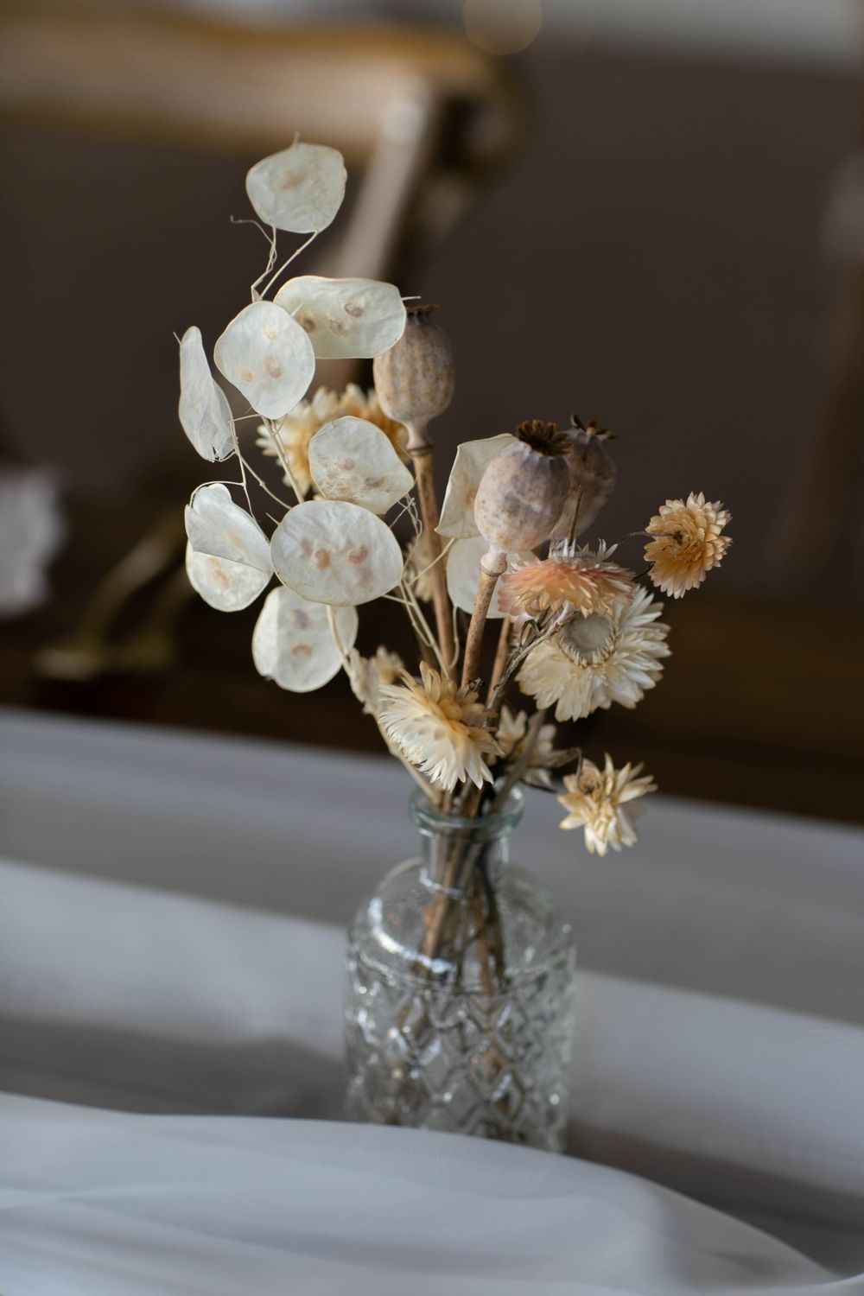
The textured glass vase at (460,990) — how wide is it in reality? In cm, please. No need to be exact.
8
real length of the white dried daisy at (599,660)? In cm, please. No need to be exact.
4
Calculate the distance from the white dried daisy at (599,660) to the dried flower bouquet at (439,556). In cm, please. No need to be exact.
6
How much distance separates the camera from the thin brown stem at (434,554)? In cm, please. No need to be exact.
62
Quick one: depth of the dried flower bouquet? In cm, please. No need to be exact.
59
